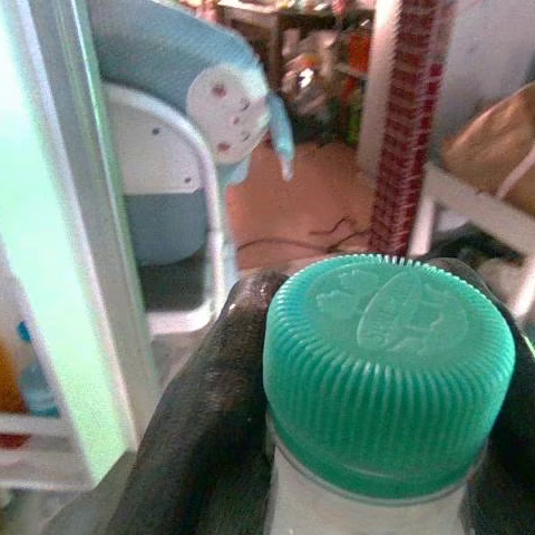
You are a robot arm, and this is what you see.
[request] Suppose the image is rotated so its left edge becomes the top edge. Would the bottle at column 39, row 398 be below or above the green ribbed cap at column 388, row 356?
[reply] Above.
[request] Project the centers of the bottle at column 39, row 398 and the green ribbed cap at column 388, row 356 onto the image's horizontal axis. Which end of the resulting interval, right or left, comes from the bottle at column 39, row 398?
[reply] Left.
